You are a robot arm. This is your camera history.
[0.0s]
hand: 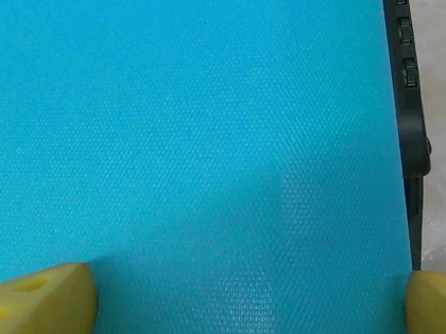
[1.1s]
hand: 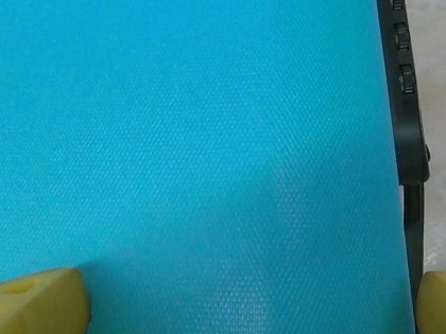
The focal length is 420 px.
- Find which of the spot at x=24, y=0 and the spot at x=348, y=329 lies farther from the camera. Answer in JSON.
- {"result": "spot at x=24, y=0"}
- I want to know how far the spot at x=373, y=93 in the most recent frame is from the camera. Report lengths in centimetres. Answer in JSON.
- {"result_cm": 10.4}
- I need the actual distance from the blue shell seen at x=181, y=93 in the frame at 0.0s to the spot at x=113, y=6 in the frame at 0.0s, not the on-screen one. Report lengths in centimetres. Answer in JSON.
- {"result_cm": 3.6}
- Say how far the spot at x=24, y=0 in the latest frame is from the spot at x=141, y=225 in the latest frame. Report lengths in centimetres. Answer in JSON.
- {"result_cm": 8.1}
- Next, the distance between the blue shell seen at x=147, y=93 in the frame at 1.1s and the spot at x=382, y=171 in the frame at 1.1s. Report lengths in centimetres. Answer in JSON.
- {"result_cm": 6.4}
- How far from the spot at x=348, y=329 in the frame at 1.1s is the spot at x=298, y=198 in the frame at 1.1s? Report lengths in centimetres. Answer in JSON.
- {"result_cm": 3.1}
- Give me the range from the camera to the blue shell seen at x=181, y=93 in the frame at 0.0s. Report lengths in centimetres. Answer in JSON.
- {"result_cm": 11.4}
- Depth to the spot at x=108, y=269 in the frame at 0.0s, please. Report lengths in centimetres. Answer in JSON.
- {"result_cm": 10.6}
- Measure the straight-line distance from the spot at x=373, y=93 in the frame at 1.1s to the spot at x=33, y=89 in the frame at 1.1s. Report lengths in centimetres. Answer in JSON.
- {"result_cm": 9.4}
